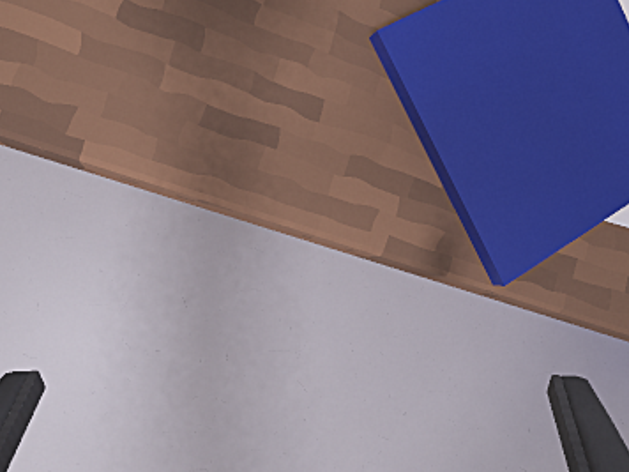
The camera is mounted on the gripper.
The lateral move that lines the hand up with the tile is 8.1 centimetres to the right.
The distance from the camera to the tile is 25.4 centimetres.
